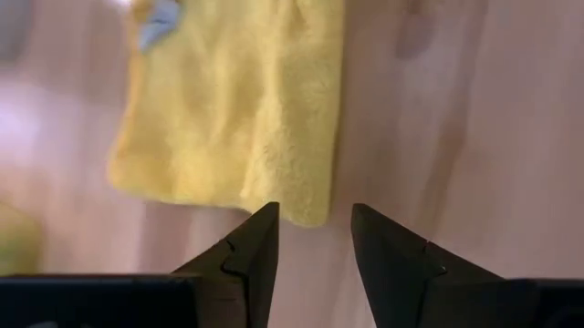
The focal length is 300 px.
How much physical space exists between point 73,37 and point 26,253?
0.166 meters

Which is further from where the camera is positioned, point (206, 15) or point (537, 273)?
point (206, 15)

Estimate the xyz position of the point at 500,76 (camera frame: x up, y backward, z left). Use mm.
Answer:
(41, -134, -94)

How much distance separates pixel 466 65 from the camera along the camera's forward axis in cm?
13.8

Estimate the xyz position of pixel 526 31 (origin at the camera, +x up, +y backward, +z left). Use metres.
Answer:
(0.060, -0.130, -0.104)

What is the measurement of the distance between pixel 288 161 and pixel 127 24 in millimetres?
157

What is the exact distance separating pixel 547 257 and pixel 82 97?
295 millimetres

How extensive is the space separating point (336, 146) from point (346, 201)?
0.099ft

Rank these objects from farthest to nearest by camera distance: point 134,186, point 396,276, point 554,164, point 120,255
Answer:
point 120,255, point 134,186, point 554,164, point 396,276

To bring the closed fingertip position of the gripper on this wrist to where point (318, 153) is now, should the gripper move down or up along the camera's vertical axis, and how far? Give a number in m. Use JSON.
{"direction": "up", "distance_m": 0.026}

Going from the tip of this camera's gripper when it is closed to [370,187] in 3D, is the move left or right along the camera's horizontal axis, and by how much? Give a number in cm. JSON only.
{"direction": "right", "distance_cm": 2.9}

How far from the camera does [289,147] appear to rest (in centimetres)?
14.5

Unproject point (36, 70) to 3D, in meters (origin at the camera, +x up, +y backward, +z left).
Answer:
(0.076, -0.229, 0.202)

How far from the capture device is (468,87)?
0.138 m

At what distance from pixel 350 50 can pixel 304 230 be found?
100 millimetres

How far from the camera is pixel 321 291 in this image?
16.2 cm

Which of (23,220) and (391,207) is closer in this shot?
(391,207)

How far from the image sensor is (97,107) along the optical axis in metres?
0.210

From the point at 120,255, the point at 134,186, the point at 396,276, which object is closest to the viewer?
the point at 396,276

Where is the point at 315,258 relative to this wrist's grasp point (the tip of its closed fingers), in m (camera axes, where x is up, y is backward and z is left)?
(-0.031, -0.053, -0.001)

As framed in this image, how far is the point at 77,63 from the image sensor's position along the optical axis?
0.707ft

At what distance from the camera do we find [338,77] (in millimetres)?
150

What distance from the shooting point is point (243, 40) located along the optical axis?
0.163m

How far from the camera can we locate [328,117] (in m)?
0.150

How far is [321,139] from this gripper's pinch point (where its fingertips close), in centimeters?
5.1

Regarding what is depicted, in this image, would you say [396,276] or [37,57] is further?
[37,57]

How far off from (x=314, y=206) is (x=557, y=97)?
11.8 centimetres
